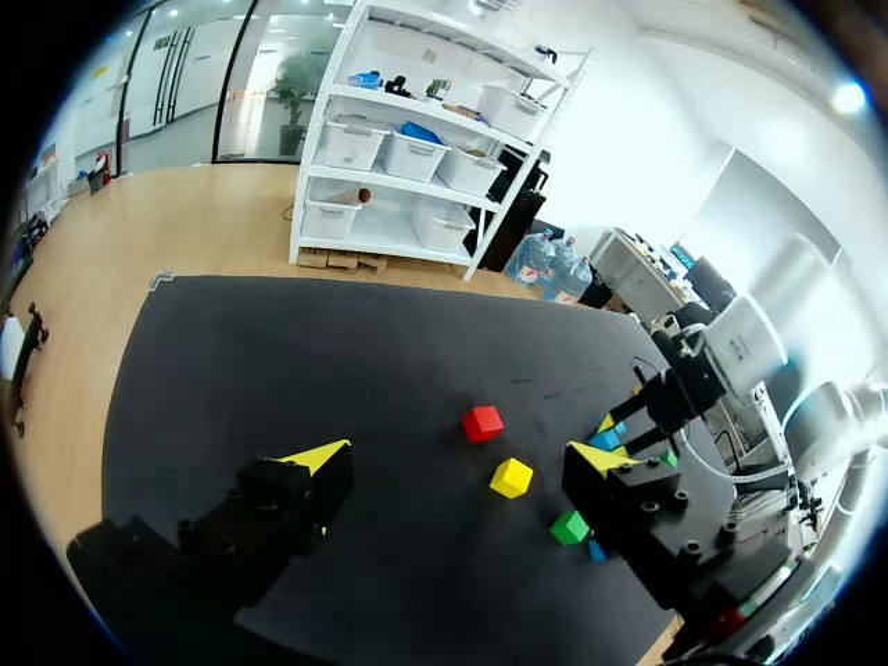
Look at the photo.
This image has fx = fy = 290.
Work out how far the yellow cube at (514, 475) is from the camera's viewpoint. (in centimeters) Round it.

27

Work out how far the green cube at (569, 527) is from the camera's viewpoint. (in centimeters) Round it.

25

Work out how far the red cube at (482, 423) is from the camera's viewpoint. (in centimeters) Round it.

30

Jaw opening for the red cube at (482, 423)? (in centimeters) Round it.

4

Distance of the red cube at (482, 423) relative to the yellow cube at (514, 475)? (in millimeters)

64

